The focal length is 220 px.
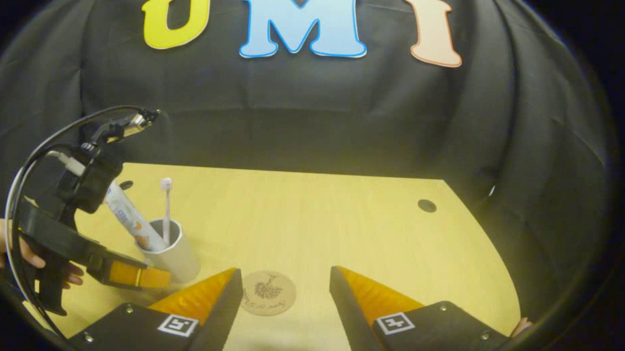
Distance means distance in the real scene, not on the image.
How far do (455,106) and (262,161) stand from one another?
2.132 feet

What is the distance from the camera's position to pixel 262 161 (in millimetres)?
666

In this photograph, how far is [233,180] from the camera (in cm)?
53.7

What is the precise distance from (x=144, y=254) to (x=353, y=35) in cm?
69.5

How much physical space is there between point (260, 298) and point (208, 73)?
2.168ft

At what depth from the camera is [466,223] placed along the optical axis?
0.437m

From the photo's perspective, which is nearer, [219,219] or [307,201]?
[219,219]

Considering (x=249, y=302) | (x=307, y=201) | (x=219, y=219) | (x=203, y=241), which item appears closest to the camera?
(x=249, y=302)

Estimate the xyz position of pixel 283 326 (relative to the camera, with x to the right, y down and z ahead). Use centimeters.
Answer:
(-3.2, 24.2, 23.1)

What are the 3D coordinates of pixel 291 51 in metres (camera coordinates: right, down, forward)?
(-0.046, -0.387, 0.499)

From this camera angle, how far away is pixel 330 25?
0.444 meters

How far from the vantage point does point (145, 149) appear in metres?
0.626

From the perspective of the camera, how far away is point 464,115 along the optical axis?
1.741 ft

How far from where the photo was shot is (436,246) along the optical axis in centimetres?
37.8

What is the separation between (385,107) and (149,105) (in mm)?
767

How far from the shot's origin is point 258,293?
0.275 meters

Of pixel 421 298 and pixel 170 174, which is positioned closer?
pixel 421 298

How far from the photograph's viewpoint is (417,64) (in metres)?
0.478

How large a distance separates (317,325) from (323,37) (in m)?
0.698

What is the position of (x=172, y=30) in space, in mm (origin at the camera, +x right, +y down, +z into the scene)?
(-432, -550, 429)

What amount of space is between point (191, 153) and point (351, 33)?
657mm

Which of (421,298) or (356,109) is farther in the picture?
(356,109)

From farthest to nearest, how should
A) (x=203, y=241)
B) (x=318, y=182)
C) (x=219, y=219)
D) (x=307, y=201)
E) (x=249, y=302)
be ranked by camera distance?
(x=318, y=182), (x=307, y=201), (x=219, y=219), (x=203, y=241), (x=249, y=302)
